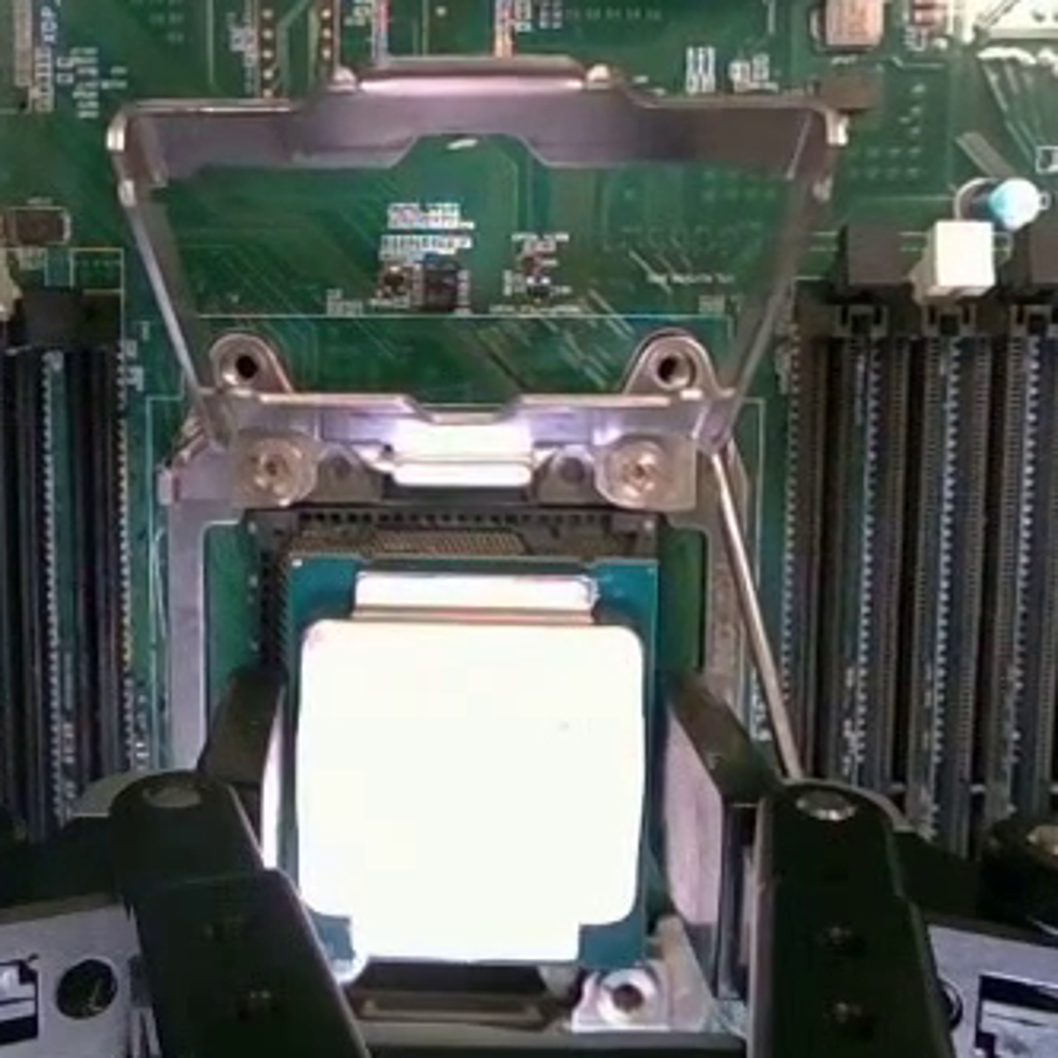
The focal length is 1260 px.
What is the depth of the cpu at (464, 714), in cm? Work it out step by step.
Actual size ≈ 4.8 cm
Opposite edges: (462, 962), (466, 561)
Size in pixels = √((466 − 462)² + (962 − 561)²) = 401 px
Distance = focal length × actual size ÷ size in pixels = 1260 × 4.8 ÷ 401 = 15.1 cm
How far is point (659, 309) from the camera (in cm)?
16.3
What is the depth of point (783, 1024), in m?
0.074
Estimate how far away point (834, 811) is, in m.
0.104
